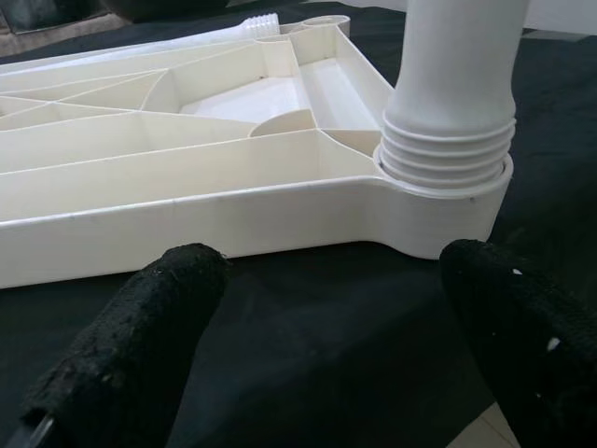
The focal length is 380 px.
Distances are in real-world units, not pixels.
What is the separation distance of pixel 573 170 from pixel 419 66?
116 mm

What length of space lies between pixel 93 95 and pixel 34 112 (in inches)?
1.30

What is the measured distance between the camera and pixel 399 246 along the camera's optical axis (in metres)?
0.123

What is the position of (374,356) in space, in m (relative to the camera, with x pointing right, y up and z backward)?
(0.023, -0.039, -0.114)

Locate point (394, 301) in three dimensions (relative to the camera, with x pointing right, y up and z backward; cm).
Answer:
(2.9, -2.3, -11.6)

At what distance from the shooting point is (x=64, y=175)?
15.5 centimetres

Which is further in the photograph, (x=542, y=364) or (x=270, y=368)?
(x=270, y=368)

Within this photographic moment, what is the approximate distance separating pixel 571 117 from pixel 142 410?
25.8 centimetres

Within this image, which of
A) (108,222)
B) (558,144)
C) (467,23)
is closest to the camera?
(467,23)

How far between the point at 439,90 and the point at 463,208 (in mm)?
34

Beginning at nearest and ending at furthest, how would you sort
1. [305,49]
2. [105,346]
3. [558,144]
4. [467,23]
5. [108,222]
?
[105,346] < [467,23] < [108,222] < [558,144] < [305,49]

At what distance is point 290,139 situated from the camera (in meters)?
0.147

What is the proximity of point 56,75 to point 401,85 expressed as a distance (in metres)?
0.285

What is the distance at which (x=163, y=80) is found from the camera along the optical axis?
9.40 inches

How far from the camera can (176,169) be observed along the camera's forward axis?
0.495ft

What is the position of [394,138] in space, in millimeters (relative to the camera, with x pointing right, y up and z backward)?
(29, 27, -117)

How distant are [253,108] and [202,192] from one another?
0.115 meters

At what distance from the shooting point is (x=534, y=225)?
6.00 inches

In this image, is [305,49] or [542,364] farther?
[305,49]

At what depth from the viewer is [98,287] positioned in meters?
0.147

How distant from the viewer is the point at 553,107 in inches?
9.11

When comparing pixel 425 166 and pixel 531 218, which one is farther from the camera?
pixel 531 218

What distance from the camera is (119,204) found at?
162 mm
